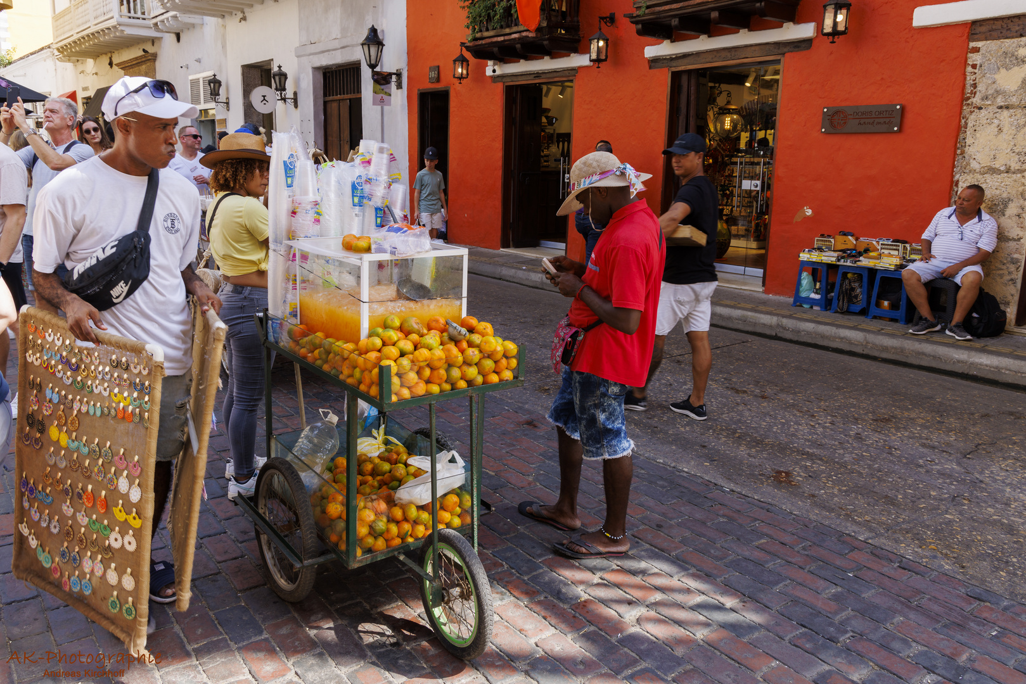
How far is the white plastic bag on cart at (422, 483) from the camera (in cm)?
305.7
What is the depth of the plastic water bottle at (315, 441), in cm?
345.9
